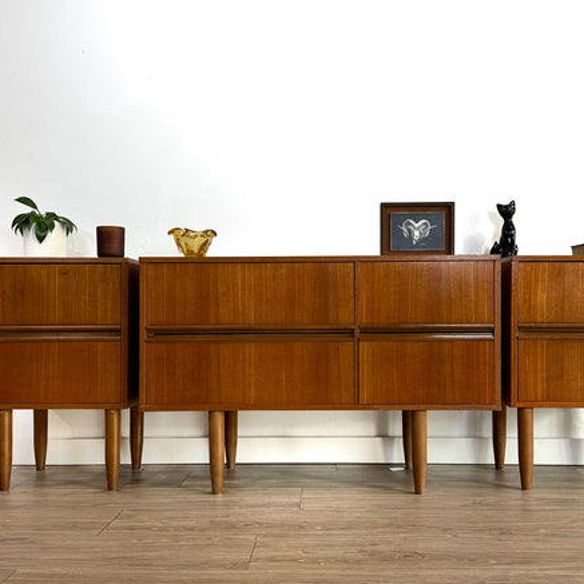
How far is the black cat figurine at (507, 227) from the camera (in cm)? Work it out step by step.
Edge pixels: (504, 203), (503, 258)
True span: about 20.1 cm
Apparent span = sqrt((504 - 503)^2 + (258 - 203)^2) = 55 px
Focal length: about 740 px
Distance from the camera = focal length * true span / apparent span = 740 * 20.1 / 55 = 270.4 cm
